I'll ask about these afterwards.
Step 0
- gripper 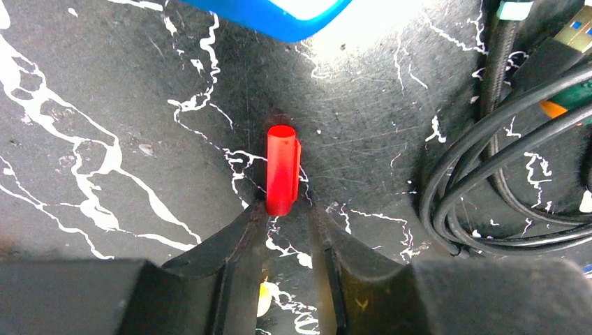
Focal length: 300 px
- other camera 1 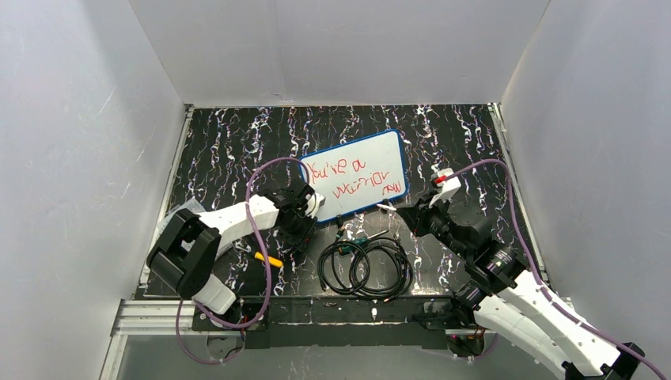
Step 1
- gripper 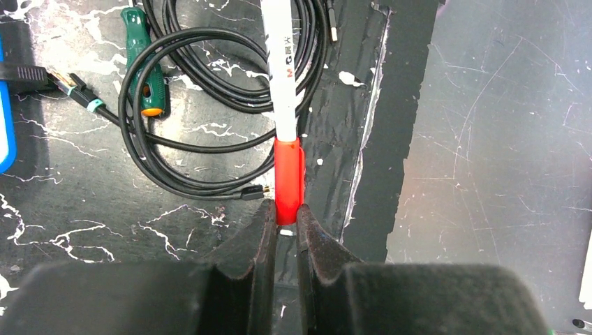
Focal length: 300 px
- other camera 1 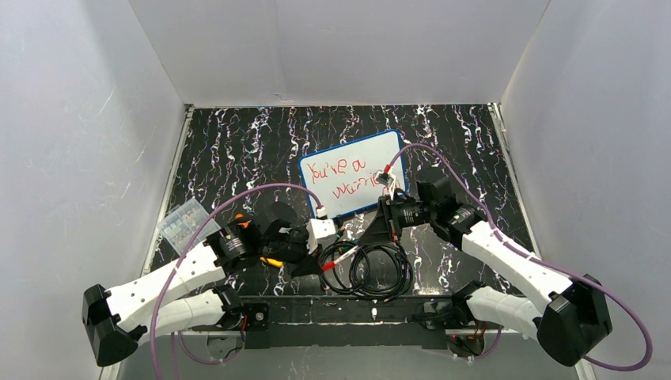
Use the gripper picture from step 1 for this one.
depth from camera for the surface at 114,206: ~25.5 cm.
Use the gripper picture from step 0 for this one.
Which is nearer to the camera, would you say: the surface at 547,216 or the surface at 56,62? The surface at 56,62.
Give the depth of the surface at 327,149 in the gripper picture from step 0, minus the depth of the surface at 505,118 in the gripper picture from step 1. -22.4 cm.
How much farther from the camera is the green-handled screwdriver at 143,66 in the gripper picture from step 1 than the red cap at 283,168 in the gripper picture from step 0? 10.9 cm.
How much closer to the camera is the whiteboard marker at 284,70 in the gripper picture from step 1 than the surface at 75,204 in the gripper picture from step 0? 2.3 cm.
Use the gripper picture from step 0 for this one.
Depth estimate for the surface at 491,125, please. ~11.3 cm.
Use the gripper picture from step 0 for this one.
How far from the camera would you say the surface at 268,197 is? ~13.7 cm.
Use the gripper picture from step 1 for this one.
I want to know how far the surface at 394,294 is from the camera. ~3.2 cm.
